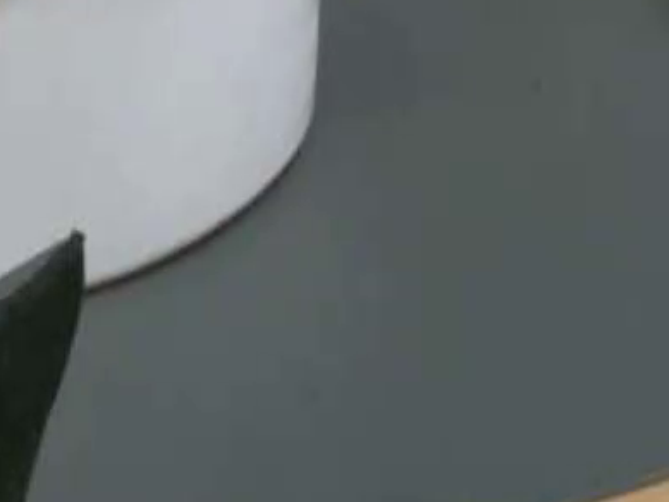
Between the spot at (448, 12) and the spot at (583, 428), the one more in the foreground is the spot at (583, 428).
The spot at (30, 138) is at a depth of 23 cm.
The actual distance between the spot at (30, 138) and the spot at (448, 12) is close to 23 cm.
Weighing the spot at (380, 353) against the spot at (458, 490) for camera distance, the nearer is the spot at (458, 490).
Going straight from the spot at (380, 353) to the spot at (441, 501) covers 5 cm.
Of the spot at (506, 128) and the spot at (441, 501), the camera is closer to the spot at (441, 501).
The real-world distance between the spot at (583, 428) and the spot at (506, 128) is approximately 13 cm.
